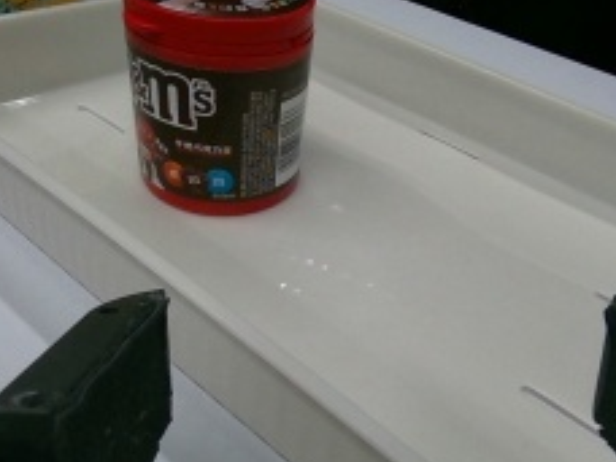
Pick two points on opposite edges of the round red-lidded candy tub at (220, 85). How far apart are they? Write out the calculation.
Physical span ≈ 6.0 cm
Edges: (133, 87), (306, 87)
Span in pixels = 306 - 133 = 173 px
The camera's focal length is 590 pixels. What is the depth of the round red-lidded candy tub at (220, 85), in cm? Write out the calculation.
Distance = focal length · physical span / span in pixels = 590 · 6.0 / 173 = 20.5 cm
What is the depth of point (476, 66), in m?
0.281
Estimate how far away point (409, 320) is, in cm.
19.9
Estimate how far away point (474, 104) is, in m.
0.287
